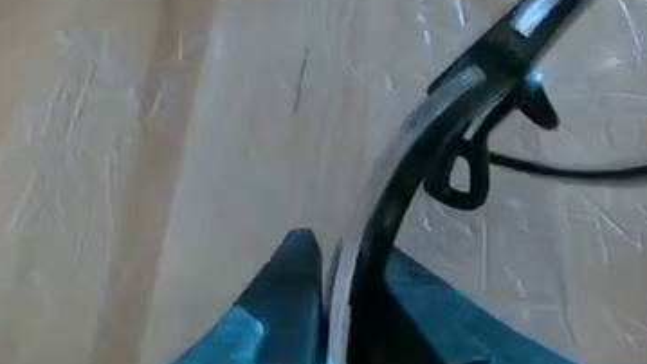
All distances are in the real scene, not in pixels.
est. distance the spot at (516,253) to the spot at (460,29): 67 mm
sensor-to-spot at (175,65) distance: 148 mm
depth margin the spot at (460,29) over the spot at (516,253): 34 mm
distance the spot at (175,65) to the spot at (465,114): 84 mm
depth at the spot at (426,218): 133 mm
camera-to-spot at (103,123) distance: 137 mm
